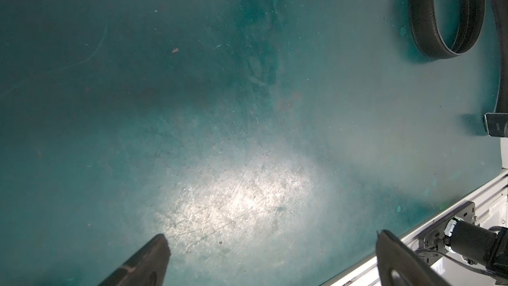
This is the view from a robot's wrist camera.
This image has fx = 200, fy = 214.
**The coiled black belt sideways from the fingers: how far? Use millimetres.**
Right: 245 millimeters.

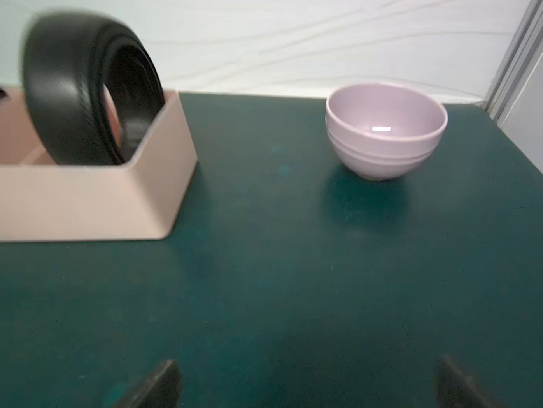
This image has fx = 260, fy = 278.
**The bowl at pixel column 385, row 121 sideways from the fingers: how far? Use millimetres.**
Right: 103 millimeters.

